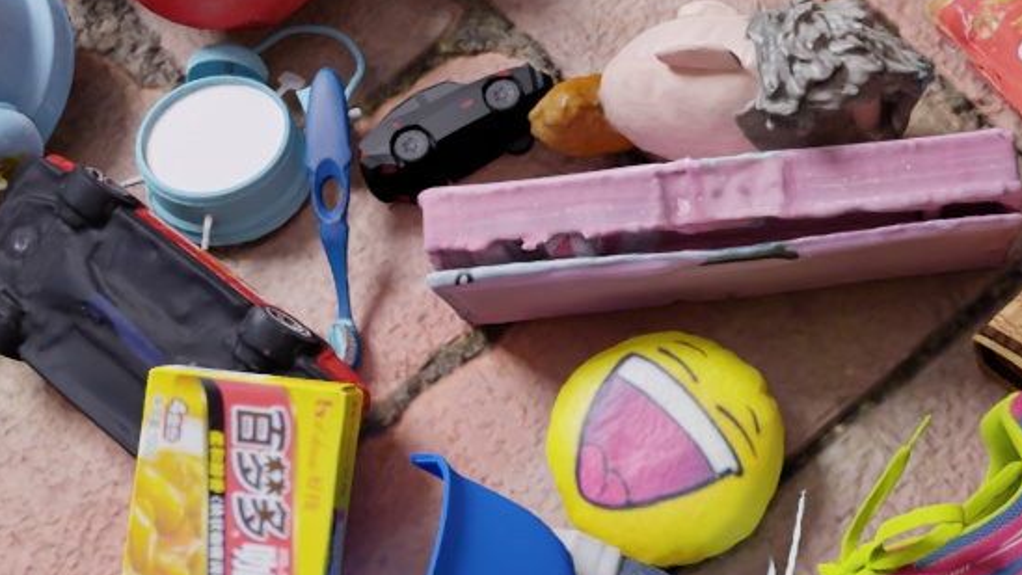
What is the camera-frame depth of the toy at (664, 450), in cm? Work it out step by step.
Edge pixels: (545, 450), (784, 450)
Physical size across the view: about 9.3 cm
Size in pixels = 784 - 545 = 239 px
Focal length: about 1710 px
Depth = focal length * physical size / size in pixels = 1710 * 9.3 / 239 = 66.5 cm
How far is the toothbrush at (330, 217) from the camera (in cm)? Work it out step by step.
Edge pixels: (322, 66), (341, 360)
Physical size across the view: about 12.4 cm
Size in pixels = sqrt((341 - 322)^2 + (360 - 66)^2) = 295 px
Depth = focal length * physical size / size in pixels = 1710 * 12.4 / 295 = 71.9 cm
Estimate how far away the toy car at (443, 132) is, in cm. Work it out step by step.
Edge pixels: (359, 162), (553, 83)
Physical size across the view: about 9.1 cm
Size in pixels = sqrt((553 - 359)^2 + (162 - 83)^2) = 209 px
Depth = focal length * physical size / size in pixels = 1710 * 9.1 / 209 = 74.5 cm
